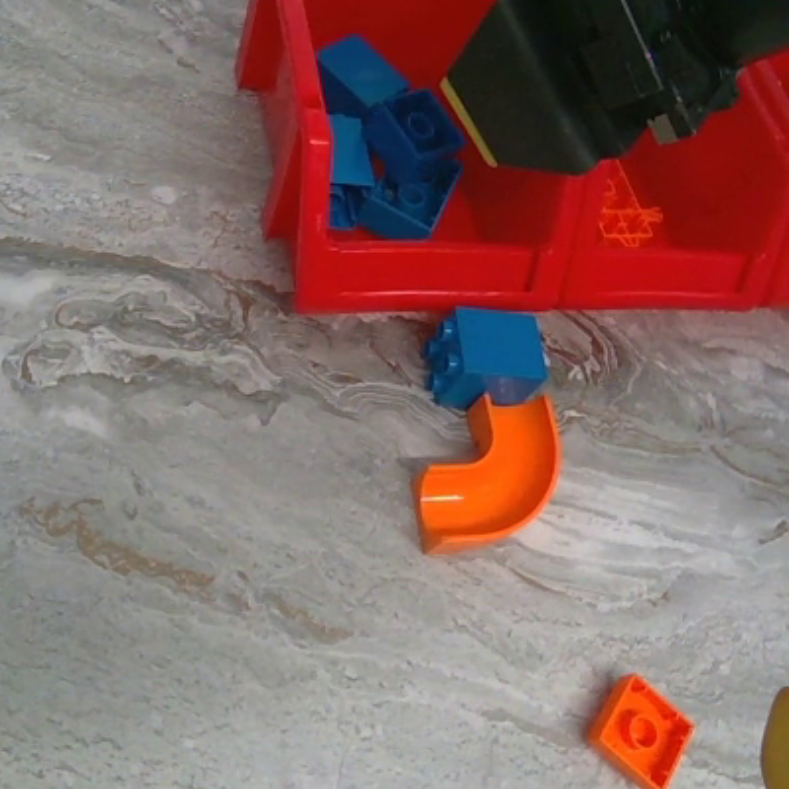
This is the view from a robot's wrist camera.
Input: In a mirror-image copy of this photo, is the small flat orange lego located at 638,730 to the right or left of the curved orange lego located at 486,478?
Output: left
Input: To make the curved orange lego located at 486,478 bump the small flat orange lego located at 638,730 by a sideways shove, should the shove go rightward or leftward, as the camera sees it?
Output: rightward
